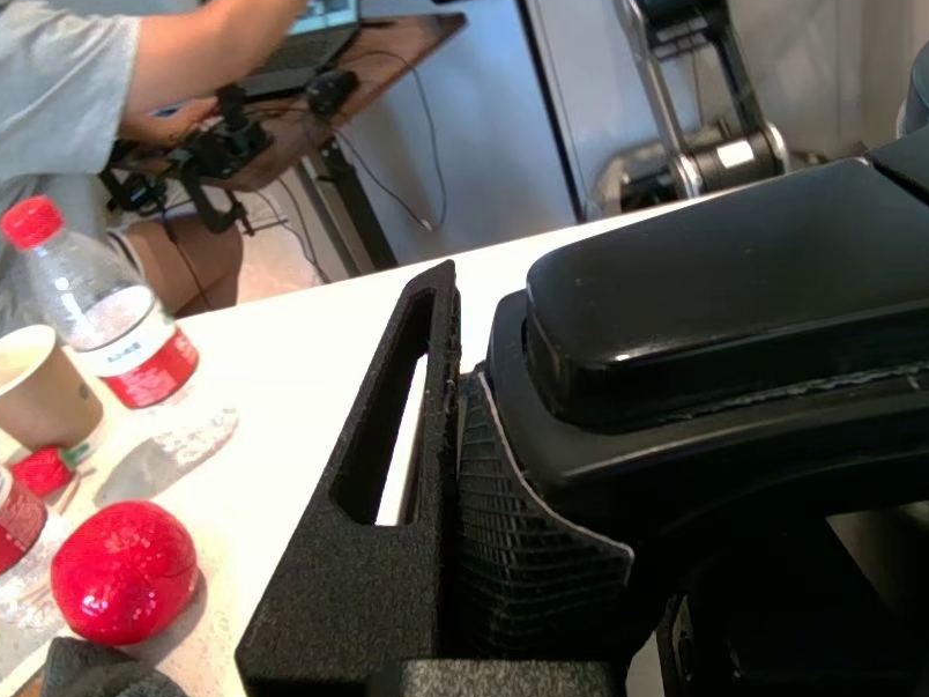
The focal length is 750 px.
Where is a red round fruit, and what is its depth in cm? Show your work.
Location: (126, 571)
Edges: (96, 515), (155, 634)
Apparent span = sqrt((155 - 96)**2 + (634 - 515)**2) = 133 px
Physical span ~ 7.7 cm
Distance from the camera = focal length * physical span / apparent span = 750 * 7.7 / 133 = 43.4 cm
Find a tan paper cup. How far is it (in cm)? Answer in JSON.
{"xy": [23, 386], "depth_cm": 54.5}
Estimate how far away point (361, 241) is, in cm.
158.9
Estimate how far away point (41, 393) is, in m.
0.558
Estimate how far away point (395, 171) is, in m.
1.912
